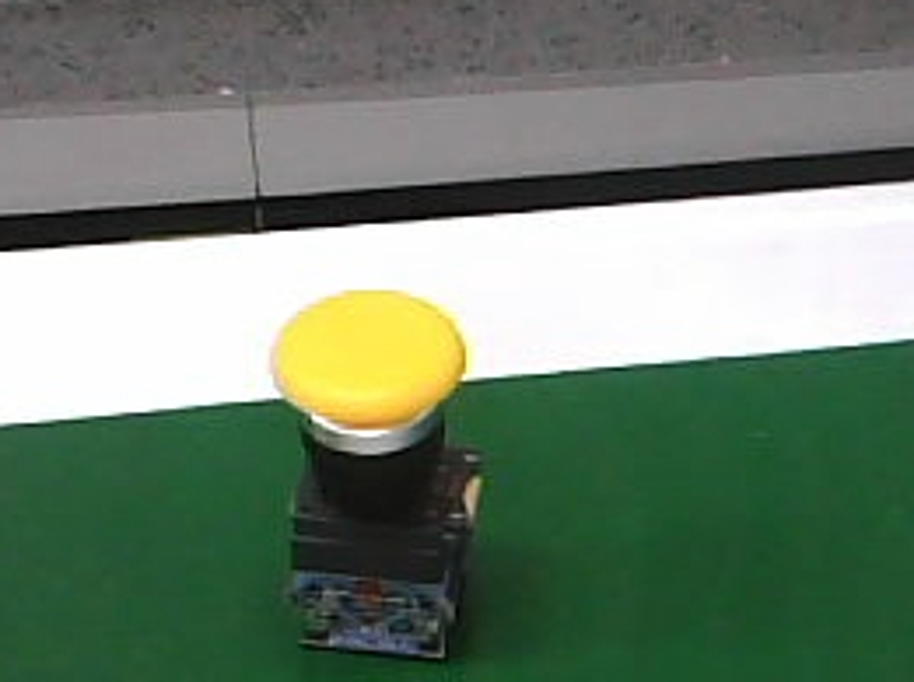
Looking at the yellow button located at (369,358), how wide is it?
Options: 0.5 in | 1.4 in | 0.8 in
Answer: 1.4 in
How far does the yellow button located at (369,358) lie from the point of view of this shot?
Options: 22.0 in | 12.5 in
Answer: 12.5 in
